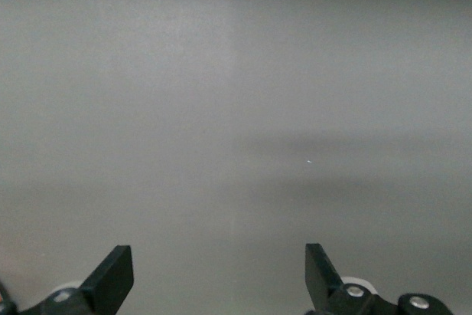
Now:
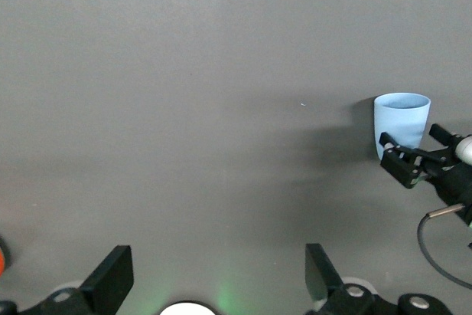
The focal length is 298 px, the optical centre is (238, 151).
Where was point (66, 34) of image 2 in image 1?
[92, 95]
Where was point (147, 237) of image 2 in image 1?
[152, 290]
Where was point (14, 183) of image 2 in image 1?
[26, 232]
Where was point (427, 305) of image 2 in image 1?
on the gripper
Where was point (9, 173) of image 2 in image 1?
[23, 222]
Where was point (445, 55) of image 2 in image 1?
[442, 118]
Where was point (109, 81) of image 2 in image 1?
[127, 137]
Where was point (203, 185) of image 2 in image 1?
[211, 238]
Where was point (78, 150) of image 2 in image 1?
[92, 201]
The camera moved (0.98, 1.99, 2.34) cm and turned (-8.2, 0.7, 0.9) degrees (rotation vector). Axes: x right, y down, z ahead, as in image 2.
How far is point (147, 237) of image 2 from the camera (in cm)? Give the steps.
In image 1: (152, 290)
Lens distortion: small
With the camera's turn undone = (152, 290) rotated by (8.2, -0.7, -0.9) degrees = (155, 243)
Parallax in x = 155 - 147 = 8 px, too small to triangulate
Estimated depth: about 60.9 cm
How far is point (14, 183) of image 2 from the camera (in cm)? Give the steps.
In image 1: (26, 232)
Lens distortion: small
With the camera's turn undone = (26, 232) rotated by (8.2, -0.7, -0.9) degrees = (28, 191)
Parallax in x = 28 - 14 = 14 px
Pixels from centre = 28 - 238 = -210 px
Depth = (focal length * move right - pixels from centre * move ahead) / parallax = (298 * 0.98 - (-210) * 2.34) / 14 = (292.04 - (-491.4)) / 14 = 783.44 / 14 = 56.0 cm
